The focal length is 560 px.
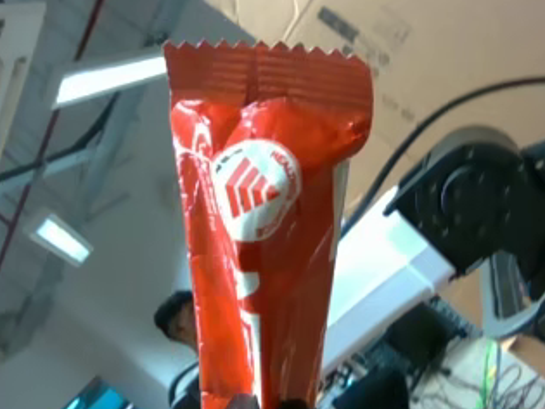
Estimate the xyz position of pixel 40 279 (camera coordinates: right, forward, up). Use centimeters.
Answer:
(-204.4, 494.9, -66.6)

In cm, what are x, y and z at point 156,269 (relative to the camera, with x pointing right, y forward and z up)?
(-98.4, 478.6, -55.5)

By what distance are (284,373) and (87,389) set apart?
17.854 ft

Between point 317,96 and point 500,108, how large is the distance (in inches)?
34.79

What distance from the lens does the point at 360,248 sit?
13.45 inches

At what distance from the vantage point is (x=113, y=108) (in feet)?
14.309

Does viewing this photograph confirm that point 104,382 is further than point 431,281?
Yes

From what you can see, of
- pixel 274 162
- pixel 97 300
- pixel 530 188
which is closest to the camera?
pixel 274 162

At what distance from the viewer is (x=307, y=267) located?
0.276 ft

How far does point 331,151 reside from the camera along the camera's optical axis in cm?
8.1

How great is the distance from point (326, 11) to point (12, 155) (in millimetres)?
3450

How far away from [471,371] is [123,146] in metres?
3.110

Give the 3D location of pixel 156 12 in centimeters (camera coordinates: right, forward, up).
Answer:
(-78.8, 385.7, 130.0)

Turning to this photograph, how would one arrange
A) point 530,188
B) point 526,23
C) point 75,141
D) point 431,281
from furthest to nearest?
point 75,141 > point 526,23 > point 431,281 > point 530,188

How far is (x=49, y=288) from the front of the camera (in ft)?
16.559

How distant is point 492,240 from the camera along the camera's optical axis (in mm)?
314

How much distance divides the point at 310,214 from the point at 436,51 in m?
0.905

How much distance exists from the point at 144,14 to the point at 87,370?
325.5cm

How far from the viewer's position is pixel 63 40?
3.646 m

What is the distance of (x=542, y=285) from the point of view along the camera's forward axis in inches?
12.89

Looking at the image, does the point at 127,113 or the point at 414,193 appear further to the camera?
the point at 127,113

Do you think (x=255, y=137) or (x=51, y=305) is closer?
(x=255, y=137)

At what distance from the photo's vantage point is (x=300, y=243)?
3.24 inches
